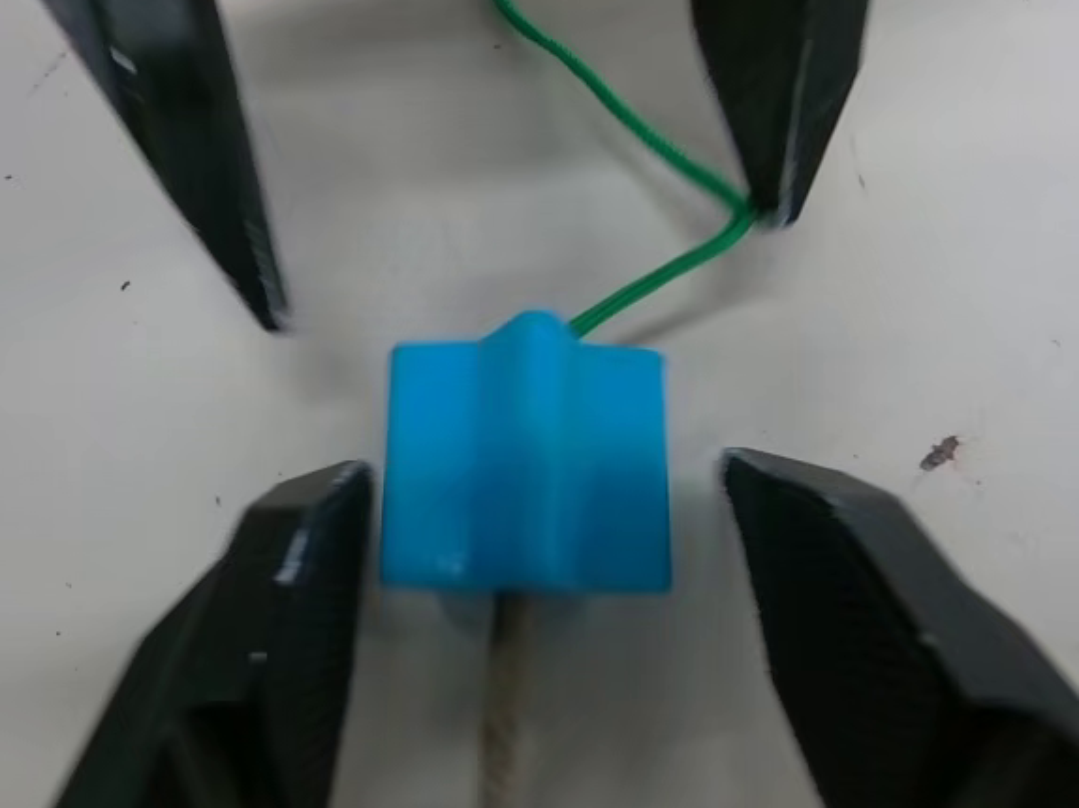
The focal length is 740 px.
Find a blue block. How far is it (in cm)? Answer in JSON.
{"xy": [525, 444], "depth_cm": 8.6}
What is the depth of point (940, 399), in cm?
10.6
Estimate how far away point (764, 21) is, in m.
0.089
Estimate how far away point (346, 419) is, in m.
0.106
